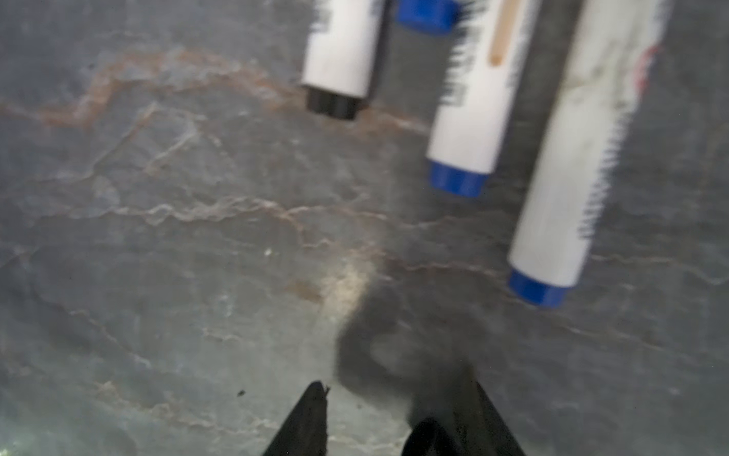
Question: How far away from the viewer does the spot at (446, 147) sit?
Answer: 6.9 centimetres

Question: At what distance from the camera does the spot at (238, 146) appear?
Answer: 9.6 centimetres

Question: What distance separates the spot at (585, 345) from the camera?
Answer: 8.4 centimetres

Question: From the camera, how far is the spot at (575, 328)?
Answer: 8.4 centimetres

Question: How far is the spot at (609, 130) from where the picture was taken?
Answer: 5.9 centimetres

Question: The spot at (628, 209) is how far from the camera?
Answer: 7.3 centimetres

Question: how far away is the spot at (238, 146) from the spot at (575, 328)
Answer: 9.8 centimetres

